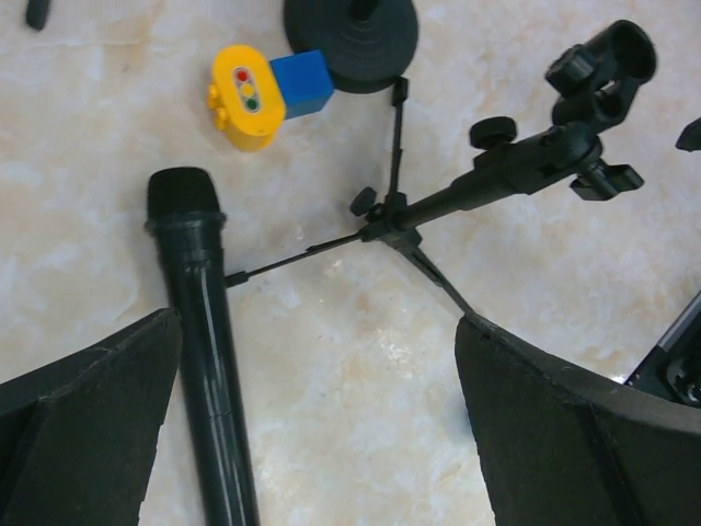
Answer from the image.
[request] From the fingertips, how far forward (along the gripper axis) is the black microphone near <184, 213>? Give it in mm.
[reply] Around 116 millimetres
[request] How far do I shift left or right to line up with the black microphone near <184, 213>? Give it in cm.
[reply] Left 7.4 centimetres
